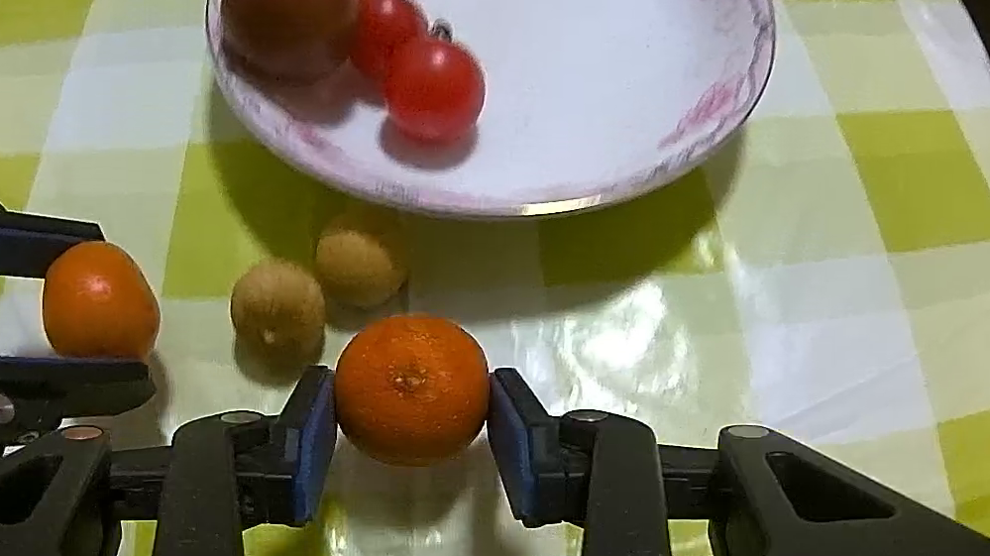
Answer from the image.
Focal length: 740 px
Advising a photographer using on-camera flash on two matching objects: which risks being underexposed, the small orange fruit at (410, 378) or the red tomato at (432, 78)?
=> the red tomato
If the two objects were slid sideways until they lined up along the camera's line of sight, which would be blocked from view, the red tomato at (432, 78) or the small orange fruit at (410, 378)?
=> the red tomato
